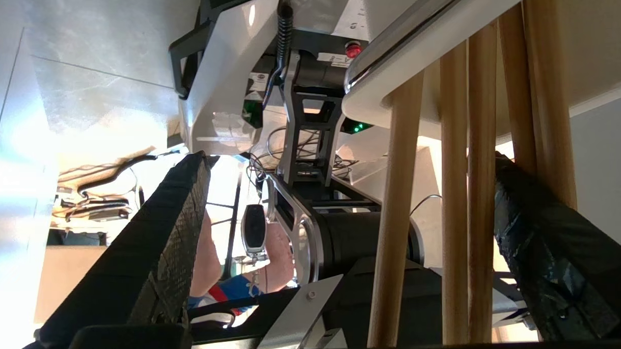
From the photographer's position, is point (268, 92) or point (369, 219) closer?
point (369, 219)

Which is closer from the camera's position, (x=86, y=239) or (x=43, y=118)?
(x=43, y=118)

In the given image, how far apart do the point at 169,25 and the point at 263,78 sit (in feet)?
0.956

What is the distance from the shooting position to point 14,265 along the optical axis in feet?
2.403

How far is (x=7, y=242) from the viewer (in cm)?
66.7

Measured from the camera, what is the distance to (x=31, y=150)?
2.595 ft

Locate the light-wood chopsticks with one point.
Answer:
(454, 218)

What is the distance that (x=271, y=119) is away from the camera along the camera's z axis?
119.7 centimetres

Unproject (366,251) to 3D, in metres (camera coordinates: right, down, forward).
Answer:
(0.078, 0.107, 0.461)

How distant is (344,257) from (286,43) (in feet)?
1.059

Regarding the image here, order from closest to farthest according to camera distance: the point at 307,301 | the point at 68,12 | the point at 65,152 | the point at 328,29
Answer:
the point at 307,301
the point at 328,29
the point at 68,12
the point at 65,152

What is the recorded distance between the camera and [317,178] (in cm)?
79.8

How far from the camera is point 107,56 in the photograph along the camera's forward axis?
829 millimetres

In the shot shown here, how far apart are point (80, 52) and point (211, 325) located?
0.791 meters

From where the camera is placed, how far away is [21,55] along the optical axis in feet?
2.074

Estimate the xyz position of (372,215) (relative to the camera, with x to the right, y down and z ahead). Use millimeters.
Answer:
(97, 65, 520)

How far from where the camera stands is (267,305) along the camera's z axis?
0.365 meters

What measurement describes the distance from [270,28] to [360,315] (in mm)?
408
